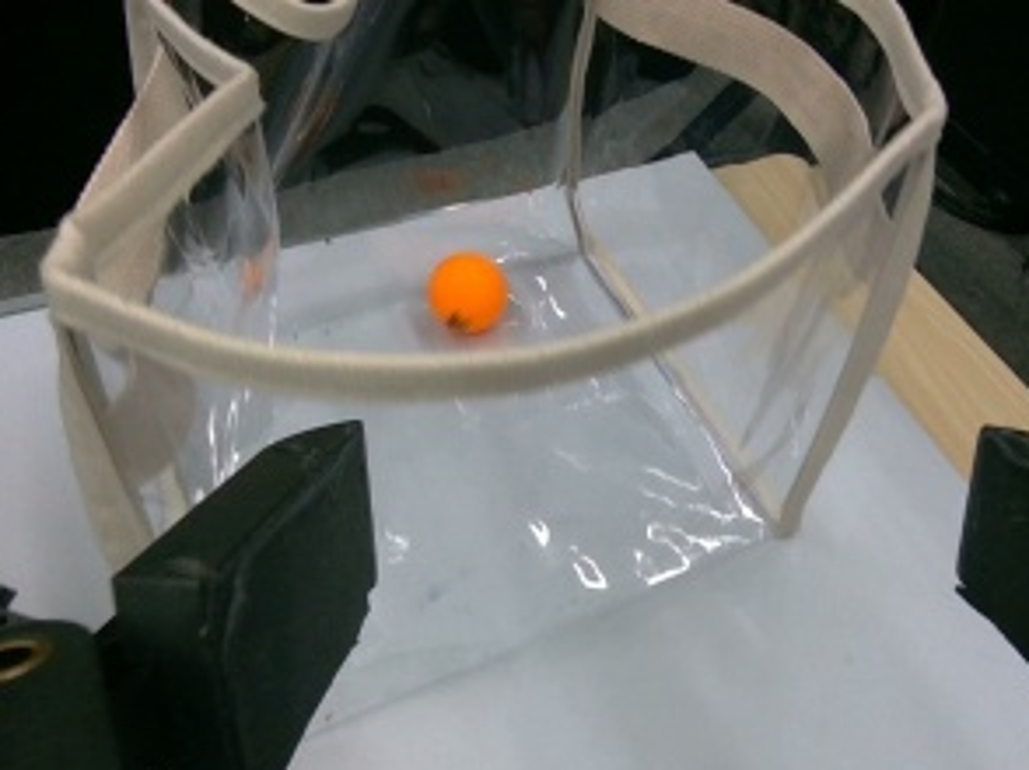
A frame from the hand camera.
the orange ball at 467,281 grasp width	40mm
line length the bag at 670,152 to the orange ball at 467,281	193mm
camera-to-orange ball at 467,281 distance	397mm
